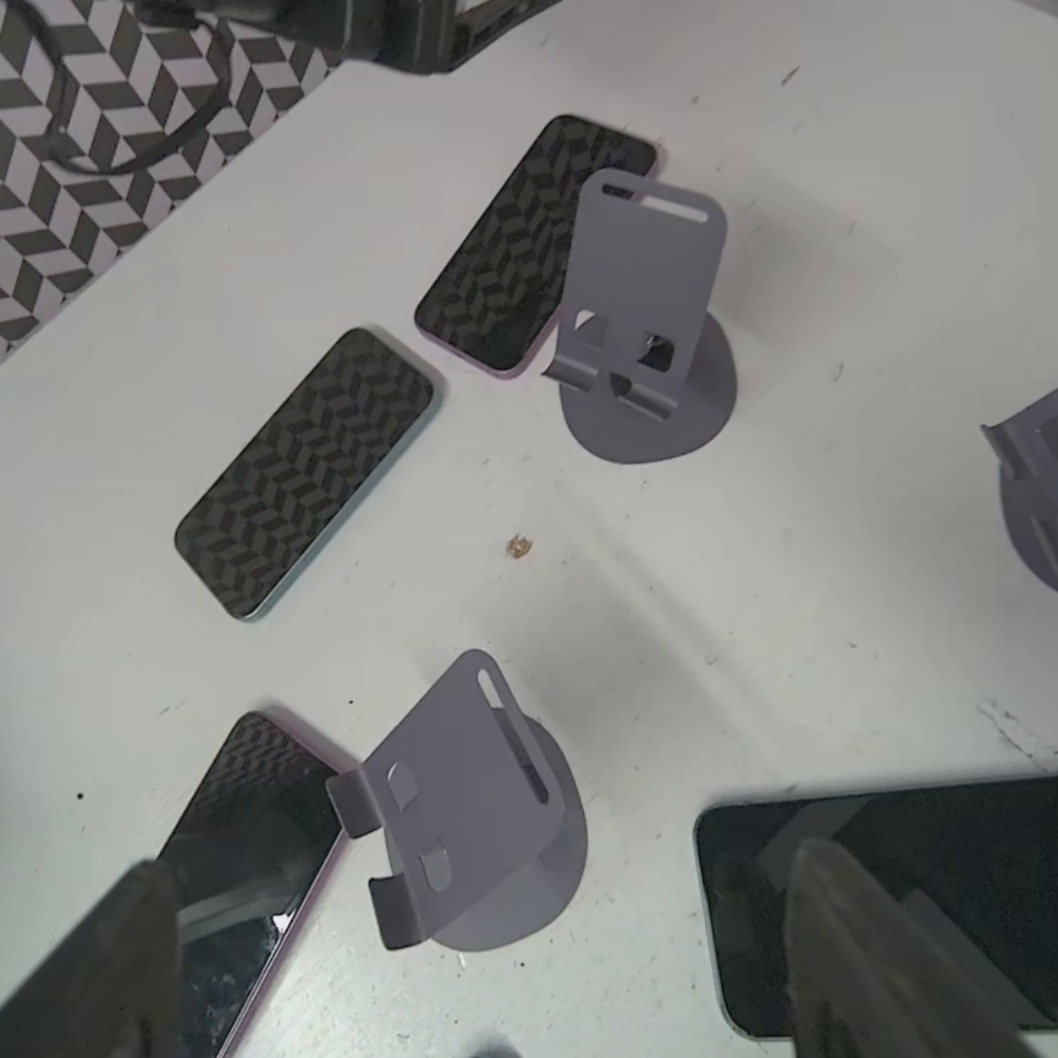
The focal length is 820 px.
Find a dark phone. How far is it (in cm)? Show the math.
Location: (325, 441)
Edge pixels: (205, 583), (400, 355)
Span in pixels = √((400 − 205)² + (583 − 355)²) = 300 px
Actual span ≈ 15.0 cm
Depth = focal length × actual span / span in pixels = 820 × 15.0 / 300 = 41.0 cm
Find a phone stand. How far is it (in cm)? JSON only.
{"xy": [463, 782], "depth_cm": 26.4}
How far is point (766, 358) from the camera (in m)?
0.389
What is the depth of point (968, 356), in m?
0.365
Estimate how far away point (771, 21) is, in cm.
48.2
